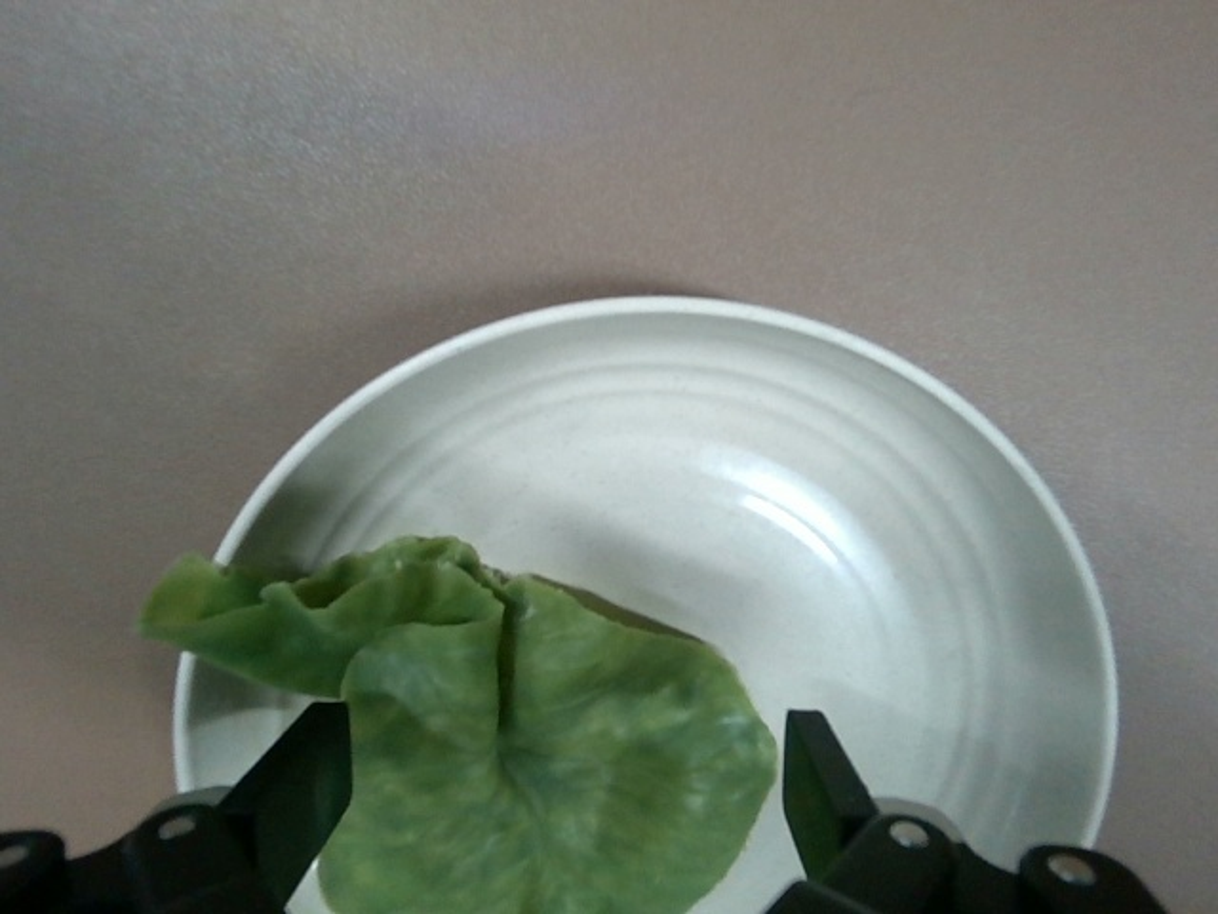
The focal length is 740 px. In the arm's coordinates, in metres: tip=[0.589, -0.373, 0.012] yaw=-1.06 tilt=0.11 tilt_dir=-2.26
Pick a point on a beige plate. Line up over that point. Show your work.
Beige plate: pixel (857, 516)
Going straight down, the gripper lands at: (568, 744)
Gap right in the image: about 0.066 m
Gap up in the image: about 0.048 m
Image right, in the arm's axes = (cos(yaw), sin(yaw)) = (cos(-1.06), sin(-1.06)) = (0.489, -0.872)
Image up, in the arm's axes = (-sin(yaw), cos(yaw)) = (0.872, 0.489)
Move = gap right * image right + gap up * image up = 0.066 * (0.489, -0.872) + 0.048 * (0.872, 0.489) = (0.074, -0.034) m
Goal = tip + move = (0.589, -0.373) + (0.074, -0.034) = (0.663, -0.407) m
Distance to move = sqrt(0.074^2 + (-0.034)^2) = 0.081 m
Lined up before moving (within 0.02 m)? 0.081 >= 0.02, so no
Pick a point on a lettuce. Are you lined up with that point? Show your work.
Lettuce: pixel (516, 732)
Going straight down, the gripper lands at: (568, 744)
Gap right in the image: about -0.010 m
Gap up in the image: about 0.008 m
Image right, in the arm's axes = (cos(yaw), sin(yaw)) = (cos(-1.06), sin(-1.06)) = (0.489, -0.872)
Image up, in the arm's axes = (-sin(yaw), cos(yaw)) = (0.872, 0.489)
Move = gap right * image right + gap up * image up = -0.010 * (0.489, -0.872) + 0.008 * (0.872, 0.489) = (0.002, 0.013) m
Goal = tip + move = (0.589, -0.373) + (0.002, 0.013) = (0.591, -0.360) m
Distance to move = sqrt(0.002^2 + 0.013^2) = 0.013 m
Lined up (within 0.02 m)? 0.013 < 0.02, so yes
